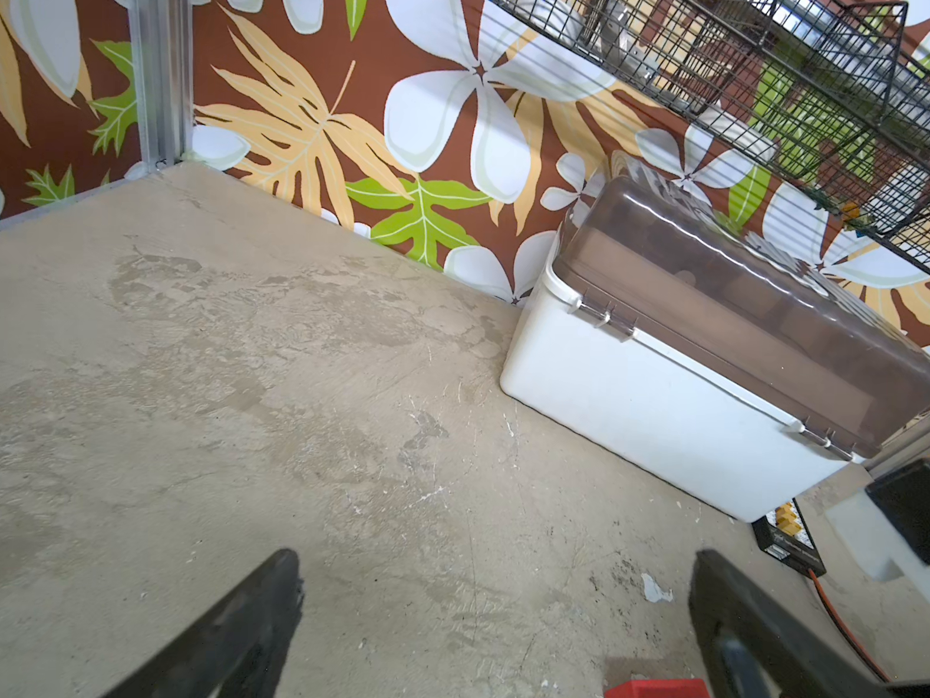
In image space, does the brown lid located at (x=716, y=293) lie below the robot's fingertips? No
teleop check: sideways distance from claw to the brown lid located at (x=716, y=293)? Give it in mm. Right by 178 millimeters
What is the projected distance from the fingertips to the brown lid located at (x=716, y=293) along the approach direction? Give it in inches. 9.3 inches
